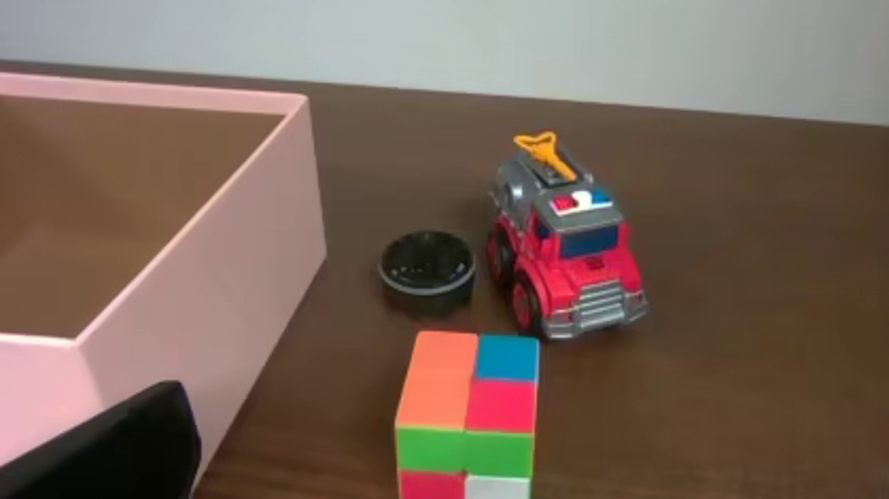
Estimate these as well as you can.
How much space is there between your fingertips and the multicoloured cube?
Answer: 17.5 centimetres.
How much space is there between your fingertips and the truck?
Answer: 24.8 centimetres.
